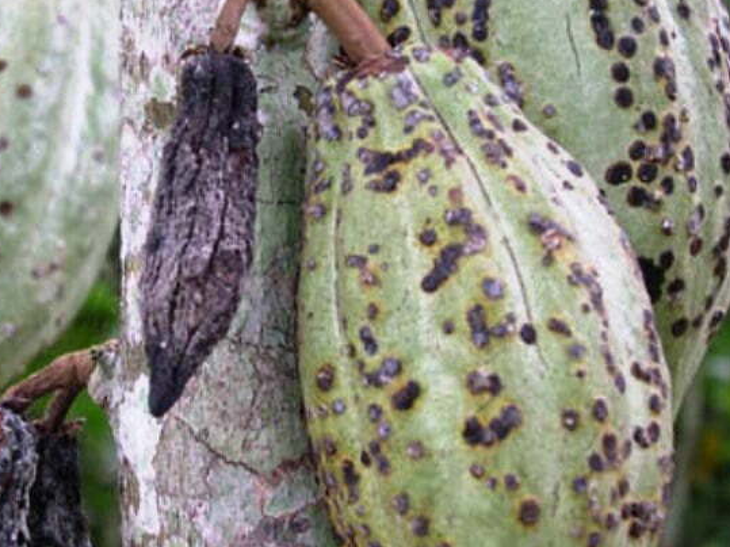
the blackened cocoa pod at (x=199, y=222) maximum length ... 0.079 metres.
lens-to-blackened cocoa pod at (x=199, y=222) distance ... 0.551 metres.
